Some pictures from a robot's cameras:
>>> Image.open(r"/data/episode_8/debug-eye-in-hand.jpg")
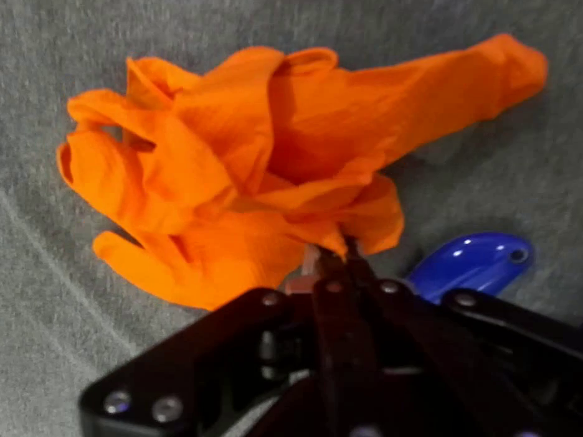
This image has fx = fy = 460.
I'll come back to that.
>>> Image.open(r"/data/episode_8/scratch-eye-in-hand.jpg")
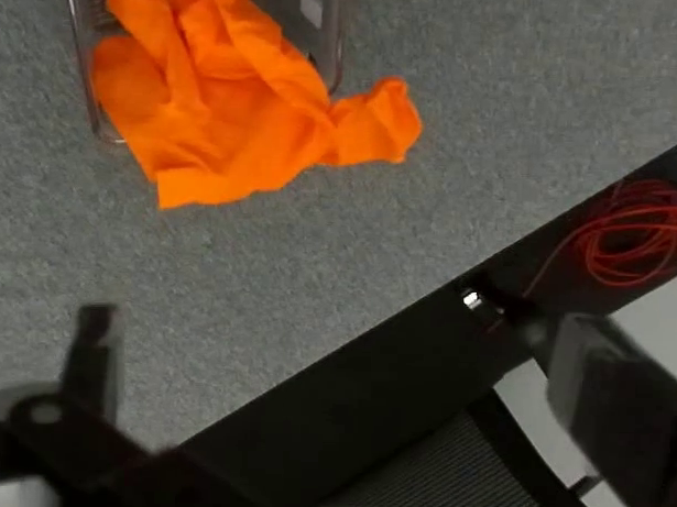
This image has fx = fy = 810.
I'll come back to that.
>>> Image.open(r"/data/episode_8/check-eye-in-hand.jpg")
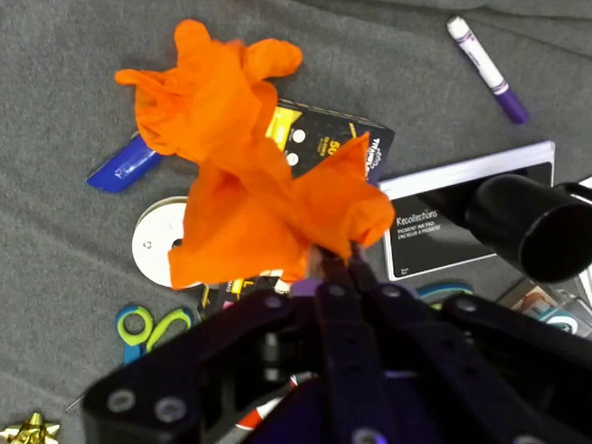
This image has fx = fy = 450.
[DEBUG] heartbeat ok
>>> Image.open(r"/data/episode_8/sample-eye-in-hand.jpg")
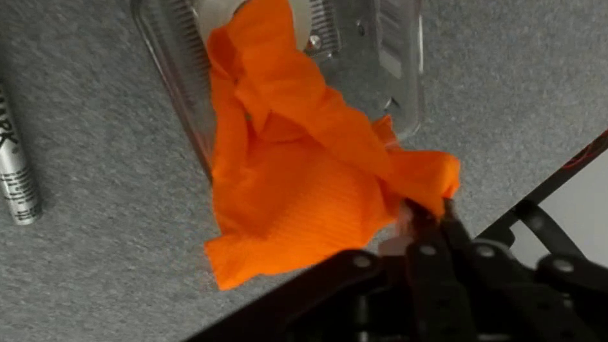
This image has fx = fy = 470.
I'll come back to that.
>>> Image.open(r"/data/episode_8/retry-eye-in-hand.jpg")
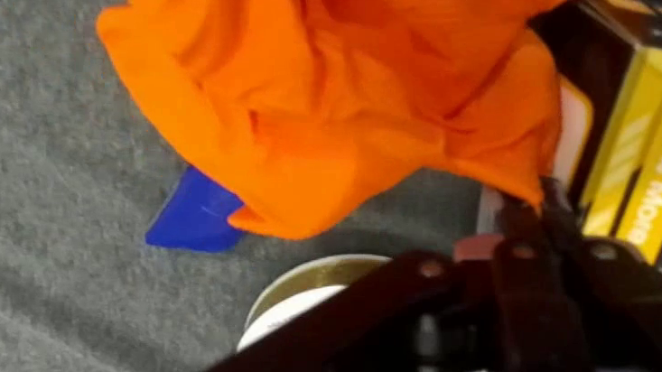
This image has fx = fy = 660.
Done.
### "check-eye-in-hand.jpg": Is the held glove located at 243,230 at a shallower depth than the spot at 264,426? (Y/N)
N.

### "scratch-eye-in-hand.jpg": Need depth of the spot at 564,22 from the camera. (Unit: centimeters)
Estimated at 45.3 cm.

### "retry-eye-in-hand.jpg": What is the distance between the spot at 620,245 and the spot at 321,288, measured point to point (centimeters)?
I get 13.9 cm.

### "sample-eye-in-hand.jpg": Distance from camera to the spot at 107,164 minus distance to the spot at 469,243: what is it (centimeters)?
13.8 cm, approximately.

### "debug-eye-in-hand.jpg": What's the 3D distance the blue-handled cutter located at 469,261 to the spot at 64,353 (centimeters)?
Looks like 23.8 cm.

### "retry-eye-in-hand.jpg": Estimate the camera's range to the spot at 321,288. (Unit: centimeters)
It's about 24.9 cm away.

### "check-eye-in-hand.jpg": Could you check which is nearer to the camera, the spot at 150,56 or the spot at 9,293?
The spot at 150,56 is nearer the lens.

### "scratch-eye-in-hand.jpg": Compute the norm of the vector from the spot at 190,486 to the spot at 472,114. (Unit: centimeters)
It's about 40.4 cm.

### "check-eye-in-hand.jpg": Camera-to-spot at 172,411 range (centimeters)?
About 8.4 cm.

